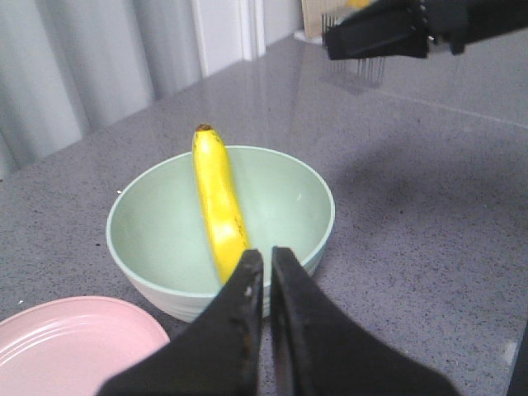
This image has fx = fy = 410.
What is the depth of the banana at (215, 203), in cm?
39.9
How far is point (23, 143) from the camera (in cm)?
61.6
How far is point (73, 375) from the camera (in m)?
0.331
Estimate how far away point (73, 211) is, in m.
0.501
